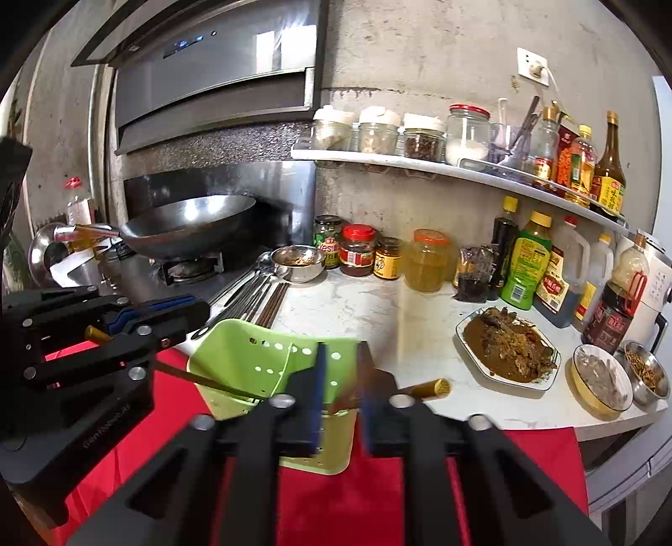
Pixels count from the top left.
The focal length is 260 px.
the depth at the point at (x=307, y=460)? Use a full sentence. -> The distance between the lens and the point at (x=307, y=460) is 21.4 cm.
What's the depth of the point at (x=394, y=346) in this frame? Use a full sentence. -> The camera is separated from the point at (x=394, y=346) by 41.9 cm.
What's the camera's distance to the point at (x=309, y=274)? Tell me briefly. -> The depth of the point at (x=309, y=274) is 57.3 cm.
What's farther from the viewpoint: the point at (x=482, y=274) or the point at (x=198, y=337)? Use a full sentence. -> Comparing the point at (x=482, y=274) with the point at (x=198, y=337), the object at greater depth is the point at (x=482, y=274).
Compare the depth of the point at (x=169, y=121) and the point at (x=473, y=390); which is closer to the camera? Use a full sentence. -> Between the point at (x=169, y=121) and the point at (x=473, y=390), the one that comes first in depth is the point at (x=473, y=390).
